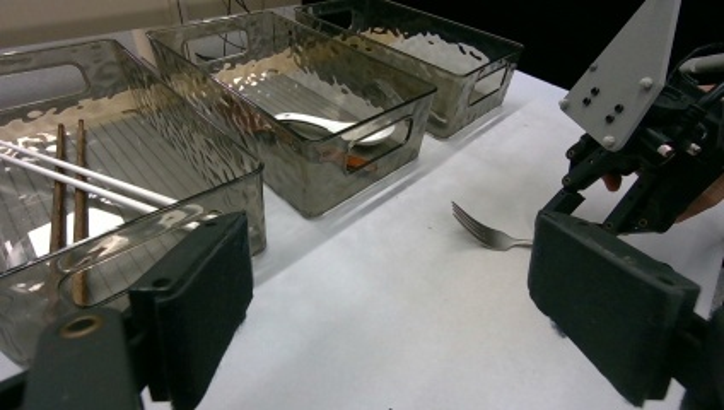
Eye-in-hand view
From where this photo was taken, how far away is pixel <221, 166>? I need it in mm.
280 mm.
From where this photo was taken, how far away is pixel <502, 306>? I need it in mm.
262 mm.
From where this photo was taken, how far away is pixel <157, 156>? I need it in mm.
343 mm.
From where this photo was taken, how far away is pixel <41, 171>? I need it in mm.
297 mm.
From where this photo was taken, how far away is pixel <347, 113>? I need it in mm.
433 mm.
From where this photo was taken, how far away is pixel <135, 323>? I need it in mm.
65 mm.
